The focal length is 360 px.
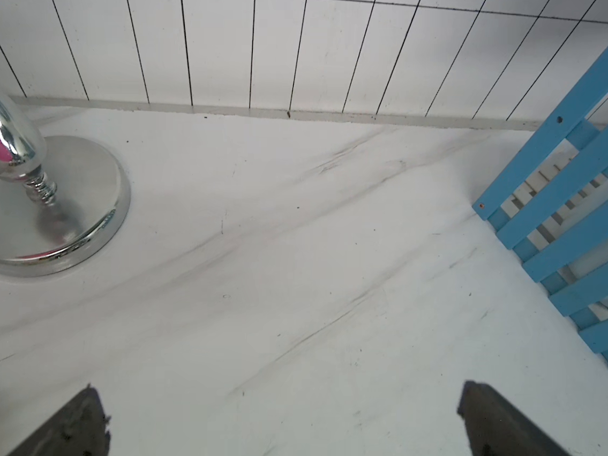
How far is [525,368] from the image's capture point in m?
0.355

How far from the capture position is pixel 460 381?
33.7 centimetres

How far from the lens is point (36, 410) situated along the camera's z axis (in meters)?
0.262

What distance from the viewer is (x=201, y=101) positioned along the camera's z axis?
0.452 metres

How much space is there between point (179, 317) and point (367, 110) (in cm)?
35.3

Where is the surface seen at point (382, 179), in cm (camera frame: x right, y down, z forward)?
(9.1, -5.6, 43.3)

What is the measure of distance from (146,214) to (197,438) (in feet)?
0.639

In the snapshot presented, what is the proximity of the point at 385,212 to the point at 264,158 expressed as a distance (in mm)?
148

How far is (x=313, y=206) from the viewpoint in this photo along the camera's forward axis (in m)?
0.397

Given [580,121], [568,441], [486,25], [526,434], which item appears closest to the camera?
[526,434]

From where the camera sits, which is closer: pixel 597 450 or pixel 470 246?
pixel 597 450

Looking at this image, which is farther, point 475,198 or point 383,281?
point 475,198

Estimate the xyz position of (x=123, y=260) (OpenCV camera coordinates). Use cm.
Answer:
(-17.0, 2.7, 32.7)

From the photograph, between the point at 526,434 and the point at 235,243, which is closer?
the point at 526,434

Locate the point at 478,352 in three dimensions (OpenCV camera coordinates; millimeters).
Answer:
(156, 104, 354)

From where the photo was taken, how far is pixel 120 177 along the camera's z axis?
0.345m

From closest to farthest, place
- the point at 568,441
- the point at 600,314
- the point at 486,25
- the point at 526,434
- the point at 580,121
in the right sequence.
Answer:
1. the point at 526,434
2. the point at 580,121
3. the point at 568,441
4. the point at 600,314
5. the point at 486,25

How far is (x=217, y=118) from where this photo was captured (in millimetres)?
433

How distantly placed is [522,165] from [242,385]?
31.9cm

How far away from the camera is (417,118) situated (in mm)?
516

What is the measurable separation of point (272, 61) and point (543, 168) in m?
0.367

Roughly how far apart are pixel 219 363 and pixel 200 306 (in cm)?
4.9

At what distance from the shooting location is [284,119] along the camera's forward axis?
17.92 inches
